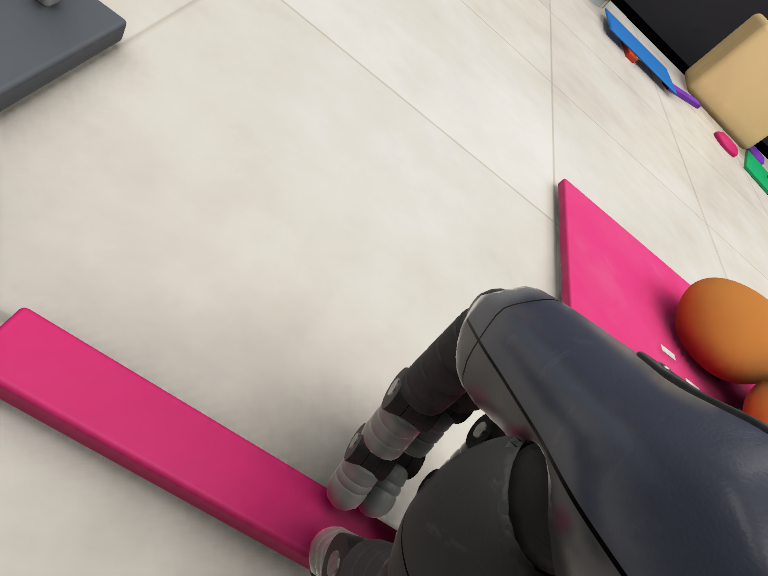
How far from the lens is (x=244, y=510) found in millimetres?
169

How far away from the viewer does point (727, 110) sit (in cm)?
129.3

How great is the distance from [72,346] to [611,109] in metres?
0.787

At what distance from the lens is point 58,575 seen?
143mm

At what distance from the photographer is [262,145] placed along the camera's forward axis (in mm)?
284

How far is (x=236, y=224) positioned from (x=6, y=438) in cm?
12.3

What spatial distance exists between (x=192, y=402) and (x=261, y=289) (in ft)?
0.200

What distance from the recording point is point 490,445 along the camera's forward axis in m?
0.101

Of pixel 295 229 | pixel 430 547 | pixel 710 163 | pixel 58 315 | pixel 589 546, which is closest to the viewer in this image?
pixel 589 546

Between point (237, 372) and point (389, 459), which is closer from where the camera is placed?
point (389, 459)

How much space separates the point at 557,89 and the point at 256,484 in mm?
631

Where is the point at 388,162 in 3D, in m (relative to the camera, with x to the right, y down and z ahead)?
(0.003, -0.081, 0.348)

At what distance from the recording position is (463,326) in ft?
0.454

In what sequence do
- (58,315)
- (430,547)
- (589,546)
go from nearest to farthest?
(589,546), (430,547), (58,315)

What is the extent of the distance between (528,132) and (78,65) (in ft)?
1.317

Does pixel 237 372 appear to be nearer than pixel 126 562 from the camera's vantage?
No

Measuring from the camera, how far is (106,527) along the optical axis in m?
0.155

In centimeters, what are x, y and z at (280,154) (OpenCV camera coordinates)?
(-5.5, -7.1, 28.9)

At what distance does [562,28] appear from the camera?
34.05 inches

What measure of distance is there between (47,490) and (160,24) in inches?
9.47

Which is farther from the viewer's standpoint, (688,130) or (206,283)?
(688,130)

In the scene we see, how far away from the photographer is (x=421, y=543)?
0.102 metres

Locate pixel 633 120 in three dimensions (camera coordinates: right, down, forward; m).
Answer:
(0.377, -0.253, 0.816)
